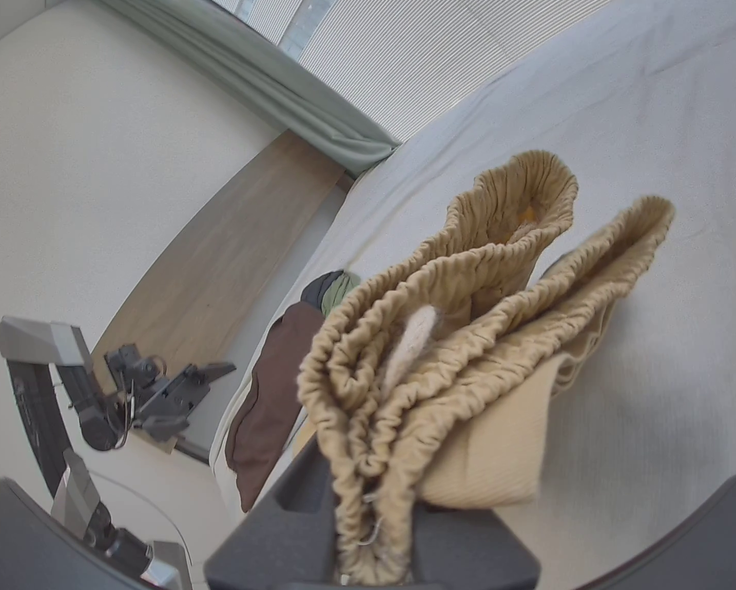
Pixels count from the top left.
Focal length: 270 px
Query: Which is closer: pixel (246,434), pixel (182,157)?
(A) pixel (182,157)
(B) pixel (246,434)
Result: B
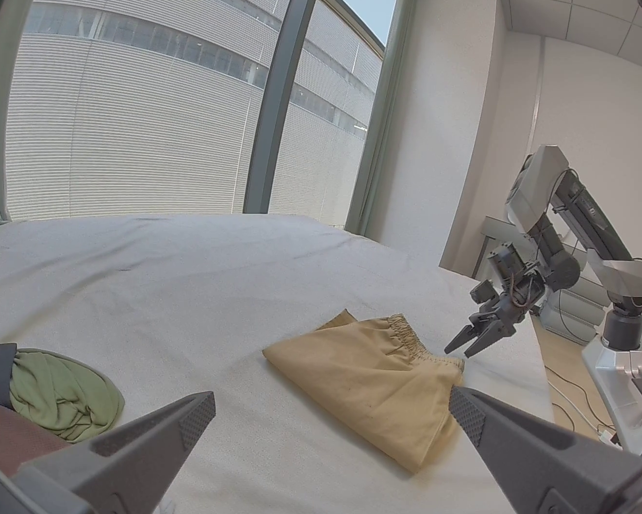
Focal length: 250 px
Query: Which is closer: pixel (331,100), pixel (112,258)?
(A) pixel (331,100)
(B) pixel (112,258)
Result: B
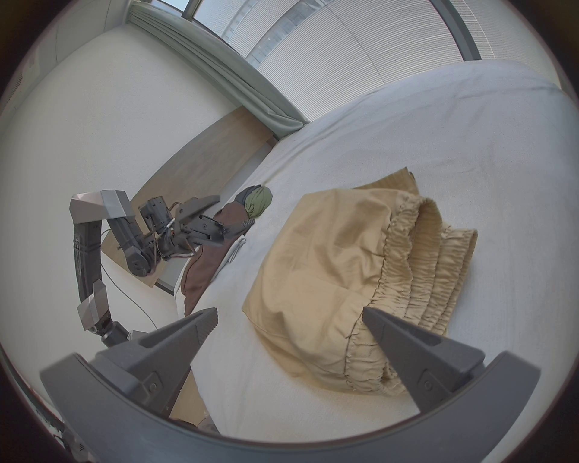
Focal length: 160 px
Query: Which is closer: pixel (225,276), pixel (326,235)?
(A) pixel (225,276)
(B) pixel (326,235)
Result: B
